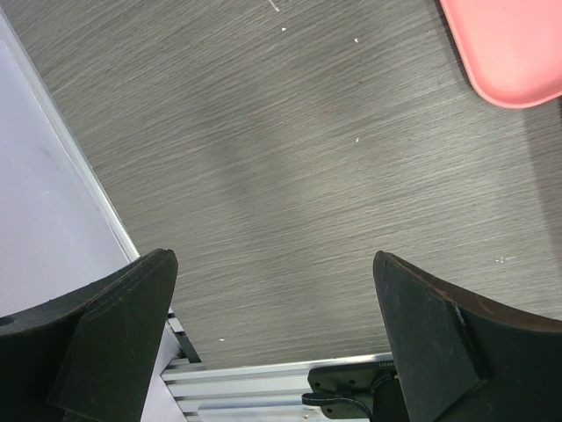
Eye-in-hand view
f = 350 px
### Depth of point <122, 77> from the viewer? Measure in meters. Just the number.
0.313

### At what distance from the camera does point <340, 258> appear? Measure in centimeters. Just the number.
32.4

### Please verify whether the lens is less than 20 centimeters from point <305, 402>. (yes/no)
no

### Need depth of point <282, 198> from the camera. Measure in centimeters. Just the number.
31.6

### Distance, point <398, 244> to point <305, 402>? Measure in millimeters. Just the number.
204

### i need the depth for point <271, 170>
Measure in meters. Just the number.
0.308

